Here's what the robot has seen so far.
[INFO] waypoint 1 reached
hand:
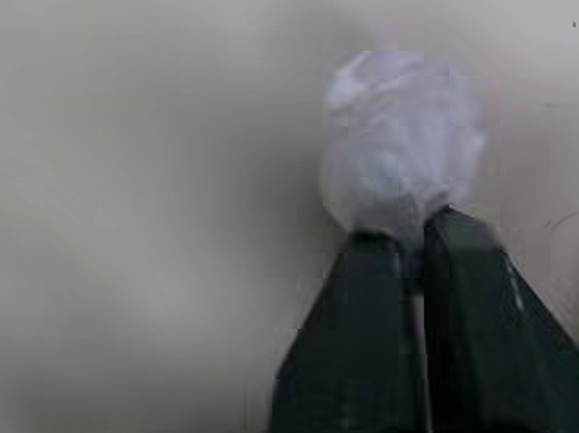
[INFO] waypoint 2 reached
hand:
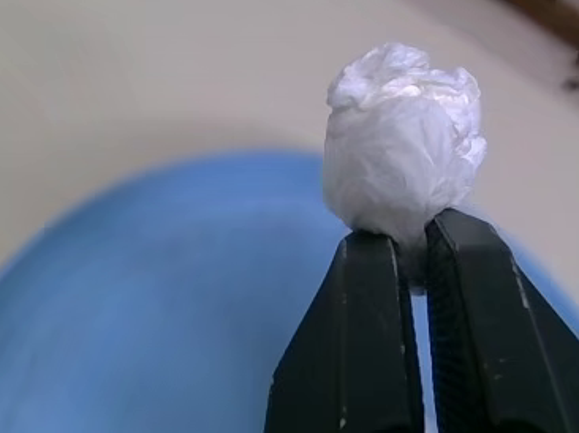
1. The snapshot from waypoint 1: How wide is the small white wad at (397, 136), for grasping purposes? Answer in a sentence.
For the small white wad at (397, 136), the width is 2.5cm.
